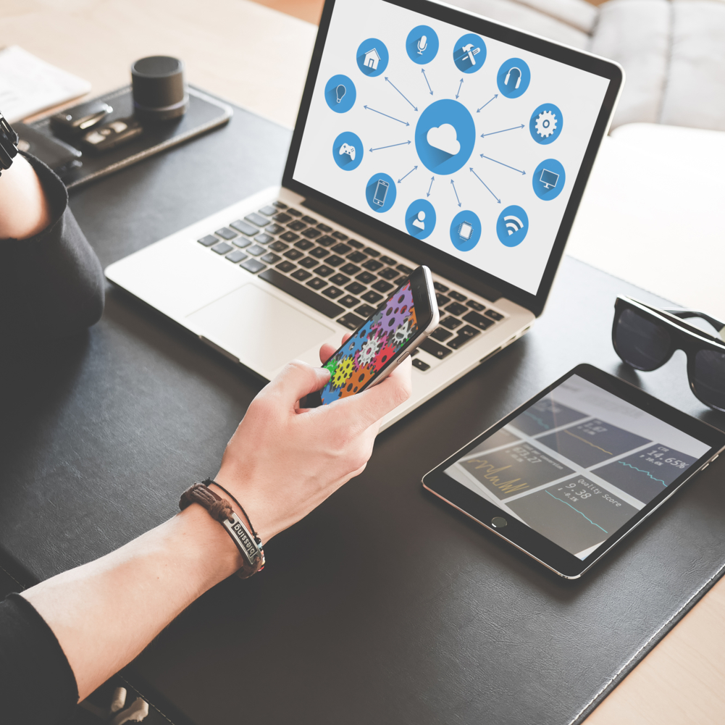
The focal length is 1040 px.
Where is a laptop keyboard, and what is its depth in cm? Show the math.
Location: (339, 273)
Edge pixels: (217, 229), (482, 332)
Size in the image = sqrt((482 - 217)**2 + (332 - 229)**2) = 284 px
Real size ~ 23.8 cm
Depth = focal length * real size / size in the image = 1040 * 23.8 / 284 = 87.2 cm
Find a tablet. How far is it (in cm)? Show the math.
Location: (576, 468)
Edge pixels: (443, 500), (723, 433)
Size in the image = sqrt((723 - 443)**2 + (500 - 433)**2) = 288 px
Real size ~ 19.9 cm
Depth = focal length * real size / size in the image = 1040 * 19.9 / 288 = 71.9 cm
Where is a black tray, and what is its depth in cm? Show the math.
Location: (148, 140)
Edge pixels: (32, 151), (228, 106)
Size in the image = sqrt((228 - 32)**2 + (151 - 106)**2) = 201 px
Real size ~ 21.0 cm
Depth = focal length * real size / size in the image = 1040 * 21.0 / 201 = 108.7 cm
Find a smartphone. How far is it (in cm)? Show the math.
Location: (381, 340)
Edge pixels: (316, 407), (433, 282)
Size in the image = sqrt((433 - 316)**2 + (407 - 282)**2) = 171 px
Real size ~ 11.3 cm
Depth = focal length * real size / size in the image = 1040 * 11.3 / 171 = 68.7 cm
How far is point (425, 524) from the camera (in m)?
0.698
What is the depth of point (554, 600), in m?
0.651
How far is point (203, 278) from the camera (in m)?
0.871
